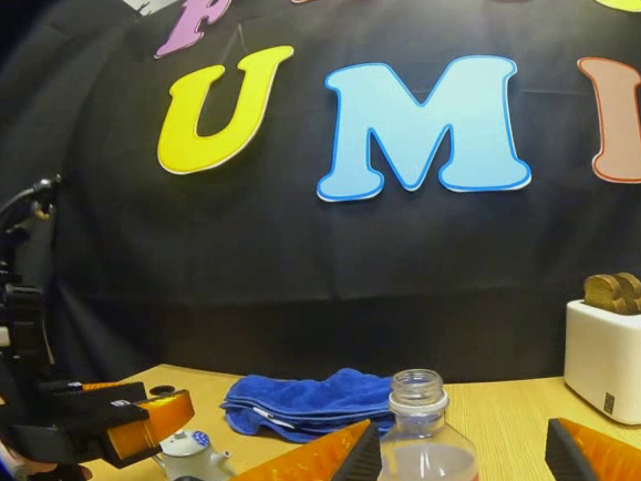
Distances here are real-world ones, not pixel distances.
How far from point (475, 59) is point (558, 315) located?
1.858 ft

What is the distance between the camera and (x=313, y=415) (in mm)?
425

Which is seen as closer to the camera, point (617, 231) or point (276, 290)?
point (617, 231)

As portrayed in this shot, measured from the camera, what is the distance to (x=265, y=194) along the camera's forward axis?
67.2 centimetres

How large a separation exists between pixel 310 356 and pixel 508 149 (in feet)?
1.779

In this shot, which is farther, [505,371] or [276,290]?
[276,290]

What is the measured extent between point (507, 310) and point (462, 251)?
137 mm

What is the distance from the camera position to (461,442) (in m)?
0.148

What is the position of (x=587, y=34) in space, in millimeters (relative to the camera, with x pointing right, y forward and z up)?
(489, 491, 537)

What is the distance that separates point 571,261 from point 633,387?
0.282m

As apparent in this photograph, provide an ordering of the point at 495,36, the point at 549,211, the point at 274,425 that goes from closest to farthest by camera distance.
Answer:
the point at 274,425, the point at 549,211, the point at 495,36

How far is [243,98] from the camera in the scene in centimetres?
71.3

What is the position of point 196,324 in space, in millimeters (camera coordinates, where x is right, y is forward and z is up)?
(-277, 718, -184)

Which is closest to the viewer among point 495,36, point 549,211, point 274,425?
point 274,425

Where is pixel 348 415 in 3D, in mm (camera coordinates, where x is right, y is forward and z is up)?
(19, 411, -249)

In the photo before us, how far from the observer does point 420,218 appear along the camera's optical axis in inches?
22.13

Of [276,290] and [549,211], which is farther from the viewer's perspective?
[276,290]

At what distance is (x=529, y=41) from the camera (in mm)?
534

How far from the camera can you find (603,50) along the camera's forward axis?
1.560 ft

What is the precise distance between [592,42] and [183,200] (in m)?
0.940

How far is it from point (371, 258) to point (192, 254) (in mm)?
383

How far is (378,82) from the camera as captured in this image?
2.037 ft

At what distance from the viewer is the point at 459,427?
1.269 ft
